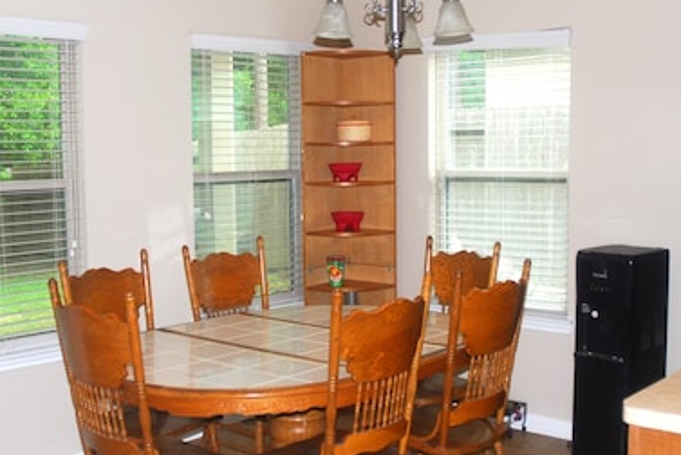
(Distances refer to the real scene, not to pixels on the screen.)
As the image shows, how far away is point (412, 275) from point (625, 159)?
4.85ft

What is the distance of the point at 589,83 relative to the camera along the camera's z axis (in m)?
4.47

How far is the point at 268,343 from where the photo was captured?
3373 mm

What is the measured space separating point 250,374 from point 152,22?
86.4 inches

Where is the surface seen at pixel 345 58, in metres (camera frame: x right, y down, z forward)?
(0.03, -0.98, 5.22)

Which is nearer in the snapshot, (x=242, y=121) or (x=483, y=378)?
(x=483, y=378)

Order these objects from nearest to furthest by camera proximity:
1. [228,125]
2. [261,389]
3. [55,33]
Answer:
[261,389], [55,33], [228,125]

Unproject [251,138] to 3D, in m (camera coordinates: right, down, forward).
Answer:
(-0.49, -0.49, 5.00)

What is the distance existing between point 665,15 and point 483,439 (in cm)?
223

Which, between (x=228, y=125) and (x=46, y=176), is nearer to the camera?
(x=46, y=176)

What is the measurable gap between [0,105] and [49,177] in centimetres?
40

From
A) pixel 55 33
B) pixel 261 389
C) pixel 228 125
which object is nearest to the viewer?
pixel 261 389

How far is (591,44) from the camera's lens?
4.45 metres

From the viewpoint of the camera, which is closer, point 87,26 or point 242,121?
point 87,26

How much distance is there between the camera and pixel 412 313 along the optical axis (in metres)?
2.78

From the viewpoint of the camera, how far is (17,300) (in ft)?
13.3

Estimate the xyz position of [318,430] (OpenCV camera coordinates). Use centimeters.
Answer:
(-8, 76, 340)

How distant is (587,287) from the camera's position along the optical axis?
4052 mm

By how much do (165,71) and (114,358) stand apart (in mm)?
2131

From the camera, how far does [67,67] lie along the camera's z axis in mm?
4148

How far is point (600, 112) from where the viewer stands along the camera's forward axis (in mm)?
4441

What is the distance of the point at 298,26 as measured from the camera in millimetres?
5162

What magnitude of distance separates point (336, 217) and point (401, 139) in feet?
2.01
